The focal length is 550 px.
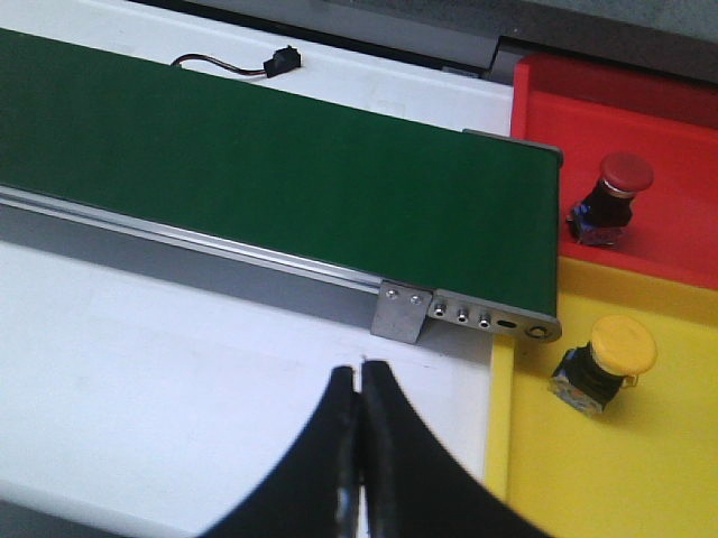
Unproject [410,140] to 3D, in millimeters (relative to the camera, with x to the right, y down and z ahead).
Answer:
(41, -87, 415)

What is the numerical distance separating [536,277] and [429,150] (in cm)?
12.4

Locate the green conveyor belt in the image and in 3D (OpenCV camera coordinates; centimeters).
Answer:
(282,181), at (-5.1, -5.2, 38.2)

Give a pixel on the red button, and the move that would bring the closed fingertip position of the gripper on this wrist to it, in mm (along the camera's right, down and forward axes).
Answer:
(611, 196), offset (186, -76, 294)

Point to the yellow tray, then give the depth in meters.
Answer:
[628,472], 0.354 meters

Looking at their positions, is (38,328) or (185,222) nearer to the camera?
(185,222)

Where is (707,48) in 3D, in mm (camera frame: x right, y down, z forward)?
(311, -184, 492)

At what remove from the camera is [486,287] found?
34.6 cm

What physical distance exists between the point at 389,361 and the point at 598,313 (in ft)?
0.547

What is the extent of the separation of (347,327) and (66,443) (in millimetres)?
190

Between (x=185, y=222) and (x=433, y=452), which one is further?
(x=185, y=222)

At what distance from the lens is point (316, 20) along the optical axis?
58.5 cm

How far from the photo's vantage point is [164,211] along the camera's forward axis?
0.357 metres

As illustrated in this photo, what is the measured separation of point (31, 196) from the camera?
359 millimetres

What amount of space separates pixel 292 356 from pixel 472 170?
186mm

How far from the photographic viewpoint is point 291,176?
0.385 metres

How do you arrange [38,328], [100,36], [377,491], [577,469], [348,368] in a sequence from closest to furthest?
[377,491] → [348,368] → [577,469] → [38,328] → [100,36]

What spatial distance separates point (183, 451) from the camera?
13.42 inches

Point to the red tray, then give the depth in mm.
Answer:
(662, 112), 559 mm

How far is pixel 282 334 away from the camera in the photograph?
1.287ft

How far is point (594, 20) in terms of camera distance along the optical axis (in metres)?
0.497

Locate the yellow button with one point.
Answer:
(606, 359)
